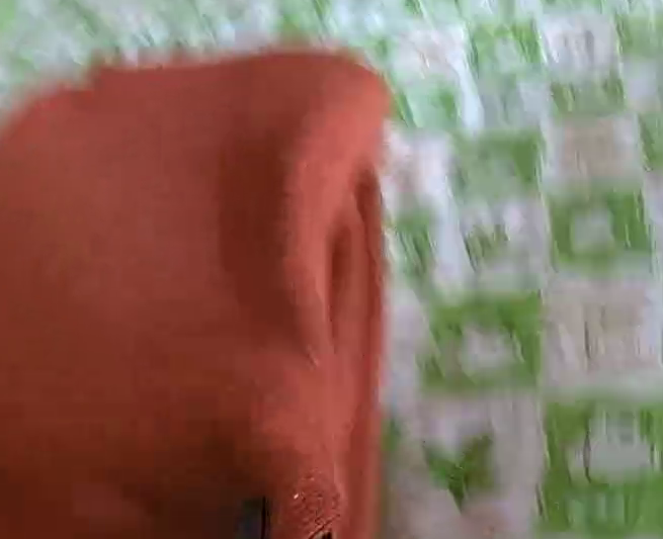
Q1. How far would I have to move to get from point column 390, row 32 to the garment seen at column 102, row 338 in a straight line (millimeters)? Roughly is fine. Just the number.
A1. 246

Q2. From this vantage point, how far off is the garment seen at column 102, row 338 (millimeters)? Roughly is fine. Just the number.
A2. 180

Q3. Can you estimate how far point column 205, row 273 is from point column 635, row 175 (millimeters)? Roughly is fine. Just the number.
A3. 165

